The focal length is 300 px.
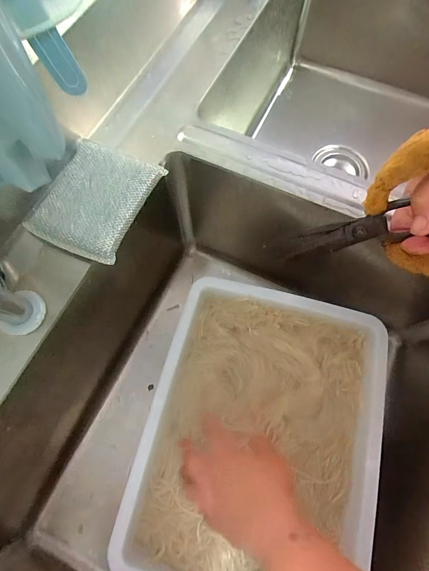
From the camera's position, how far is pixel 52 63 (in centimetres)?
13.4

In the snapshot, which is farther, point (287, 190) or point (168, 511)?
point (168, 511)

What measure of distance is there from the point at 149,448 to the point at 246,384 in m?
0.148

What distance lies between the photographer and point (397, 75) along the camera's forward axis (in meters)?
0.944

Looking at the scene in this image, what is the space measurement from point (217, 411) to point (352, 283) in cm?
28.3

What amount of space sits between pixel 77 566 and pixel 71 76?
553mm

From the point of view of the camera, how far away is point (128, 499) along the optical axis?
1.191 feet

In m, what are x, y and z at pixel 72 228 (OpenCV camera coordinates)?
(-0.135, -0.054, 0.284)

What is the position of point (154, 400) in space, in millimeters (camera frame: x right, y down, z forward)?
(-78, 151, 394)

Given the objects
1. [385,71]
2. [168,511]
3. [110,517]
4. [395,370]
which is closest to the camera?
[168,511]

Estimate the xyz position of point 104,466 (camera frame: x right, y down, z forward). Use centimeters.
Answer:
(-16.6, 27.3, 45.3)

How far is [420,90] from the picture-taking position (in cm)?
99.8

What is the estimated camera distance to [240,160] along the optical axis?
328 millimetres

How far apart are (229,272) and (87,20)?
0.373 metres

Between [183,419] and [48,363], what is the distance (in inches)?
8.12

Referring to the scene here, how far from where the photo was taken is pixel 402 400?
19.11 inches

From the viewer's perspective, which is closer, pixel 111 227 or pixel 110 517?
pixel 111 227

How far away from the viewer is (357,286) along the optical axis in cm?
47.3

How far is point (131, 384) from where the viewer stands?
48.6 cm

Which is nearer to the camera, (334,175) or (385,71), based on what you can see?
(334,175)

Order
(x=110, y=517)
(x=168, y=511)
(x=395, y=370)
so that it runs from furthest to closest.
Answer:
(x=395, y=370) → (x=110, y=517) → (x=168, y=511)

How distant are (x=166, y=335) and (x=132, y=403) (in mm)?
119

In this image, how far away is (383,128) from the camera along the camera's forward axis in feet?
2.341
